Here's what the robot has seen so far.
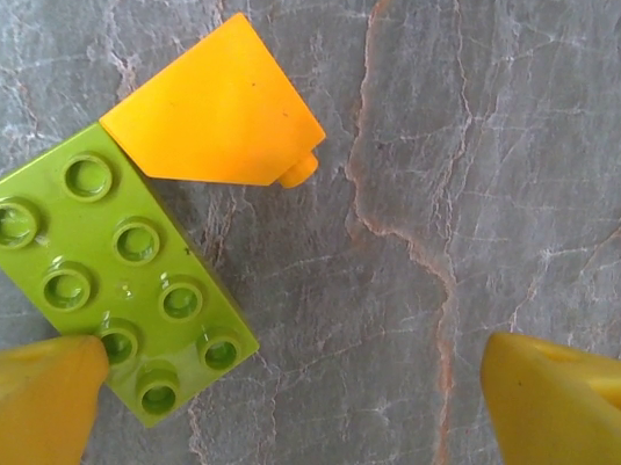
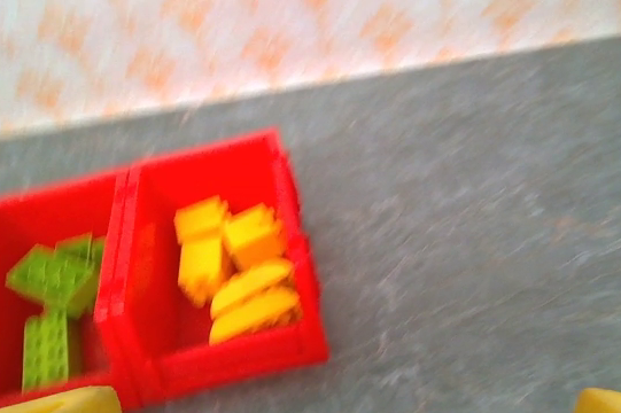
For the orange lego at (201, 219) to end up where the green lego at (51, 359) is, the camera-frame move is 9.0 cm left, 10.1 cm down and 5.4 cm back.
